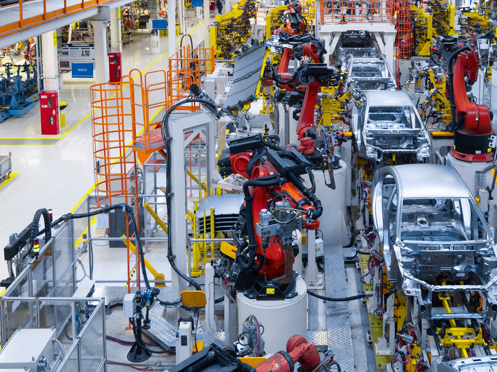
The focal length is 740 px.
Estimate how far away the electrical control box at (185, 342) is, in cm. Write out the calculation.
Edges: (182, 321), (182, 361)
Actual size ≈ 33.9 cm
Size in pixels = 361 − 321 = 40 px
Depth = focal length × actual size ÷ size in pixels = 740 × 33.9 ÷ 40 = 627.1 cm
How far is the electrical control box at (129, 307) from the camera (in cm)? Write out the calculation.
Edges: (129, 293), (128, 317)
Actual size ≈ 23.1 cm
Size in pixels = √((129 − 128)² + (317 − 293)²) = 24 px
Depth = focal length × actual size ÷ size in pixels = 740 × 23.1 ÷ 24 = 712.2 cm
